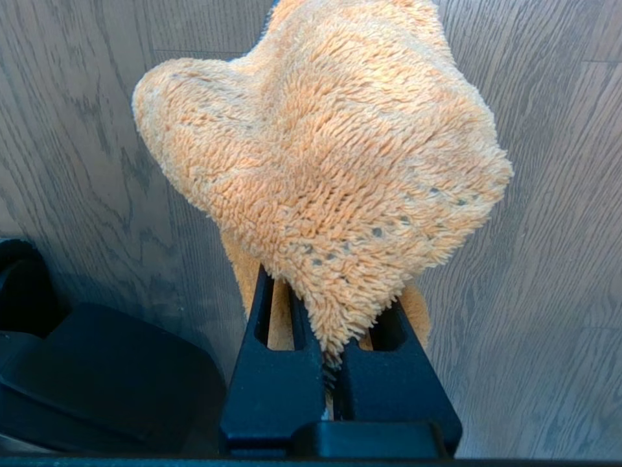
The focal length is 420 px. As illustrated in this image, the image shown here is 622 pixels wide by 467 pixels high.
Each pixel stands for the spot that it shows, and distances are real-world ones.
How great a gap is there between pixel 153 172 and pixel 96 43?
116 millimetres

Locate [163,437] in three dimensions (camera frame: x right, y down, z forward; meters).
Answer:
(-0.132, 0.182, 0.361)

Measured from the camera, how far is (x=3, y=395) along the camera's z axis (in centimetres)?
28.8

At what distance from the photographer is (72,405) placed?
12.70 inches

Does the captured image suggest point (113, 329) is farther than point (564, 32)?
Yes

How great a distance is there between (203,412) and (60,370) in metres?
0.145

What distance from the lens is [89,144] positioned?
37.5 centimetres

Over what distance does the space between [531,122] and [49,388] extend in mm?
425

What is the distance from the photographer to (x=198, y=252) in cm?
42.3

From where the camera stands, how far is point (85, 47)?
1.087 ft

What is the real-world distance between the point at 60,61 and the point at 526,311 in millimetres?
465

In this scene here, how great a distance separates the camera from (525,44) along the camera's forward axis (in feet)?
0.951

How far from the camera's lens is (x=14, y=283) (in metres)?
0.399

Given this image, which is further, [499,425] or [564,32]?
[499,425]

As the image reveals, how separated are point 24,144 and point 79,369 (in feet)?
0.714

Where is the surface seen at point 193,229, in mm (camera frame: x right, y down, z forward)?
(-118, -4, 410)

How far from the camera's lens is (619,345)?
40.1 cm

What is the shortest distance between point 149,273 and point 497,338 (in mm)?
358

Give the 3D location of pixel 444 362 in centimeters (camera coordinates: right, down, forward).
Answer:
(13.3, 13.0, 42.7)

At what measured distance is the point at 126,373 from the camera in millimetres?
392
